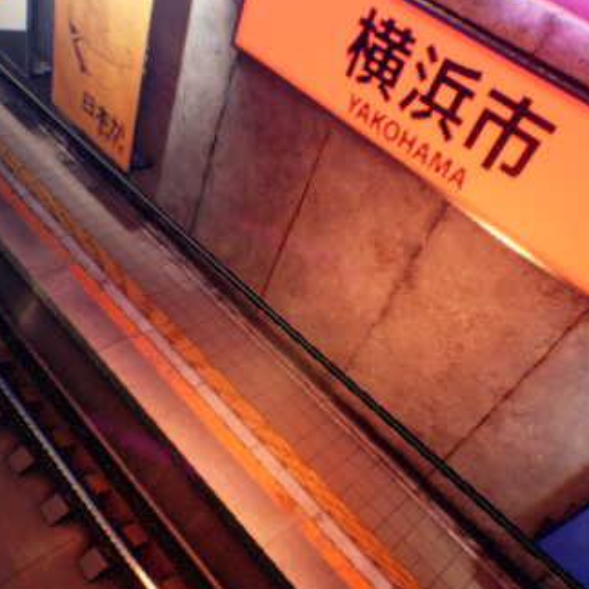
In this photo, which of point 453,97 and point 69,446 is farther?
point 69,446

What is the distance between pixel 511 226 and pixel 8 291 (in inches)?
340

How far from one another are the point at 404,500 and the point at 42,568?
5424 millimetres

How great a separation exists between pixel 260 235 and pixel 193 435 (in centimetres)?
349

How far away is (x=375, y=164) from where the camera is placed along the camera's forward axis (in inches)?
315

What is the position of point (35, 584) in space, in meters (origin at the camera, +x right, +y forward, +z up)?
(-3.56, 7.40, -3.98)

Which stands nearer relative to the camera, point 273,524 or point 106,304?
point 273,524

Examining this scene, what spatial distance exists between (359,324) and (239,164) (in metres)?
3.27

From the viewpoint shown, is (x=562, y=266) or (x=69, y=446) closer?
(x=562, y=266)

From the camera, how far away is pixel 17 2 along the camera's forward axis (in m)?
11.3

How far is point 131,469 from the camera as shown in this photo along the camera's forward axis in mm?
8905

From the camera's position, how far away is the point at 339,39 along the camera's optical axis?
7628 mm

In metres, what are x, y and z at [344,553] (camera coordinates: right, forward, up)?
(0.68, 7.98, -3.64)

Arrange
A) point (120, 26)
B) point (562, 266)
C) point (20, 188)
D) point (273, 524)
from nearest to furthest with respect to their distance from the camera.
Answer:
point (562, 266), point (273, 524), point (120, 26), point (20, 188)

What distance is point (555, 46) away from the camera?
606 centimetres

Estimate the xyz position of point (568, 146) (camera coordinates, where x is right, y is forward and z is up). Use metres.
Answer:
(2.73, 6.30, 1.47)

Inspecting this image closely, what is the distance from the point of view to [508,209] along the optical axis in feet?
22.6

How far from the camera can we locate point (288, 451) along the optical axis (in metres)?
8.92

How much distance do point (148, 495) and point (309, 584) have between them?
2.81 m

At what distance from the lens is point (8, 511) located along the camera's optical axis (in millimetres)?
7966

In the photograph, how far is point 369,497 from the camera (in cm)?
882

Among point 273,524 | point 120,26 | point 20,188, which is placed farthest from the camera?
point 20,188

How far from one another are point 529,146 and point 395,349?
3.37m
